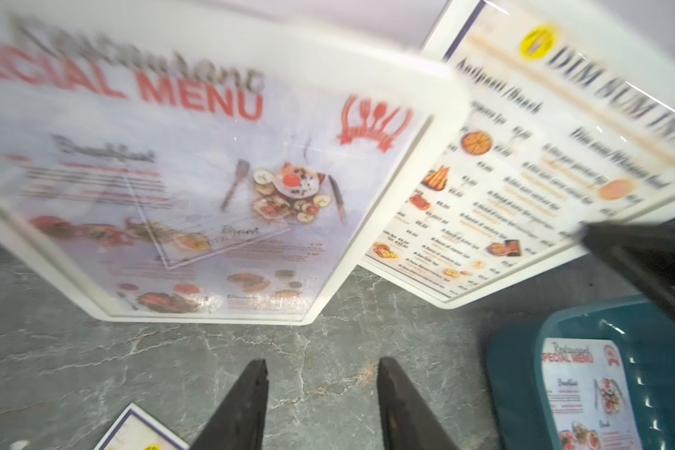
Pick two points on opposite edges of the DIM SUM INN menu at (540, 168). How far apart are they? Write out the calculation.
Physical size ≈ 18.9 cm
Endpoints: (463, 293), (610, 56)
Size in pixels = √((610 - 463)² + (293 - 56)²) = 279 px
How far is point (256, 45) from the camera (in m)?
0.064
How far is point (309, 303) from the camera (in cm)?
20.1
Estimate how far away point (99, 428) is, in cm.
19.3
